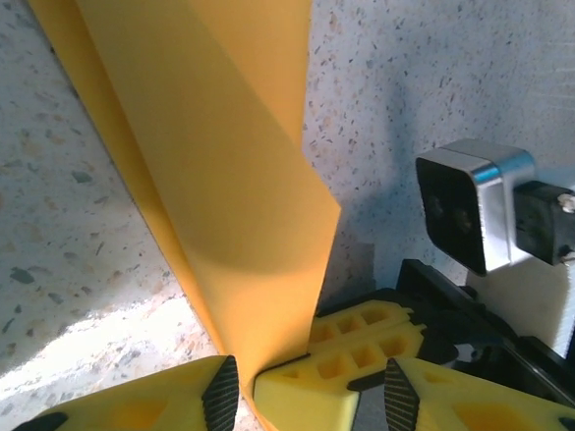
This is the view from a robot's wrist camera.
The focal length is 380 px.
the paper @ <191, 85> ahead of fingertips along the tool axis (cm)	2.9
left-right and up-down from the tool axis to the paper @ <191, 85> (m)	left 0.029; up 0.063
